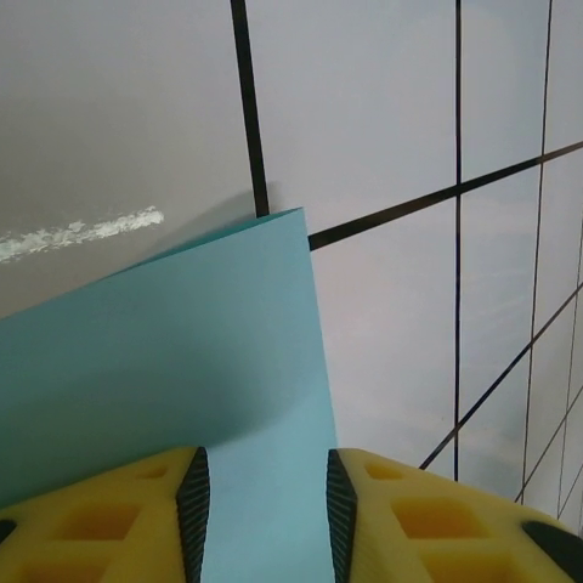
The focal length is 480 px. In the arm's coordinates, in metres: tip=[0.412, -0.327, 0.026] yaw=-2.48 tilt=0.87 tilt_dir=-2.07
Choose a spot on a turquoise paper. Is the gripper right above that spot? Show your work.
Turquoise paper: pixel (194, 346)
Where the gripper would land: (223, 448)
Error right in the picture ≈ -0.007 m
Error up in the picture ≈ 0.023 m
Picture right, in the arm's axes = (cos(yaw), sin(yaw)) = (cos(-2.48), sin(-2.48)) = (-0.789, -0.614)
Picture up, in the arm's axes = (-sin(yaw), cos(yaw)) = (0.614, -0.789)
Move = error right × picture right + error up × picture up = -0.007 × (-0.789, -0.614) + 0.023 × (0.614, -0.789) = (0.020, -0.014) m
Target = tip + move = (0.412, -0.327) + (0.020, -0.014) = (0.432, -0.341) m
Length of the move = √(0.020² + (-0.014)²) = 0.024 m
Lined up (within 0.02 m)? 0.024 ≥ 0.02, so no
